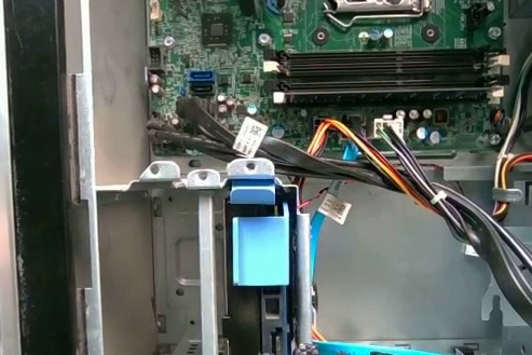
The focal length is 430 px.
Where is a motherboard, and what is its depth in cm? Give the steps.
Pixel: (371, 35)
Edge pixels: (149, 48), (503, 48)
Span in pixels = 503 - 149 = 354 px
True span ≈ 23.8 cm
Depth = focal length * true span / span in pixels = 430 * 23.8 / 354 = 28.9 cm
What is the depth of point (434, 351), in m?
0.314
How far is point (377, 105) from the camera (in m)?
0.288
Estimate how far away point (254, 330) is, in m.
0.166
